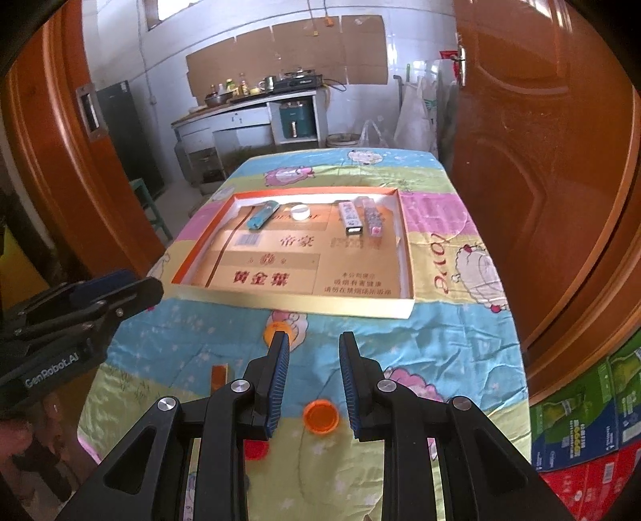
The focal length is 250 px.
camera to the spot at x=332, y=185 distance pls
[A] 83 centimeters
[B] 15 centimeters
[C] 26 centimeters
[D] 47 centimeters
D

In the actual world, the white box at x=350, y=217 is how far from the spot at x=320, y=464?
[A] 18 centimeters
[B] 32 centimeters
B

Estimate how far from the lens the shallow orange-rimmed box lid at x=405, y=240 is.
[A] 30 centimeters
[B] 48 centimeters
A

